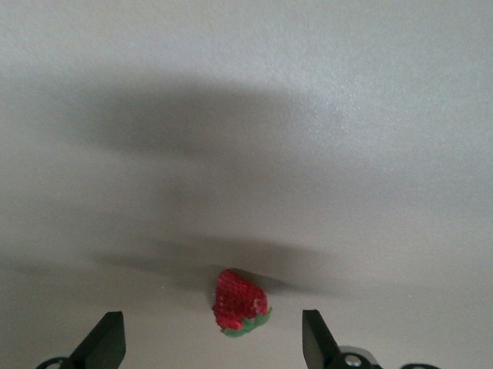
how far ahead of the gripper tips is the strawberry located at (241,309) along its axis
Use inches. 0.6 in.
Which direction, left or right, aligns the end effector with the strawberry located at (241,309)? Right.
